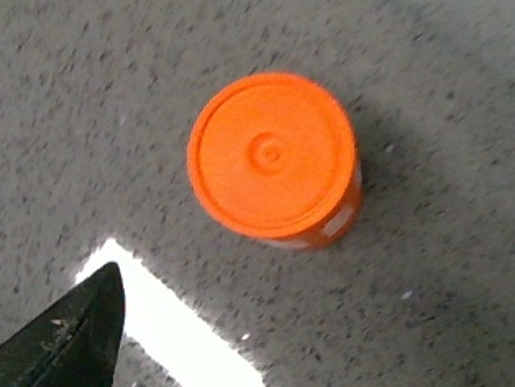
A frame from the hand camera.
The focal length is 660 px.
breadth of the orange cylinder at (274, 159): 5cm
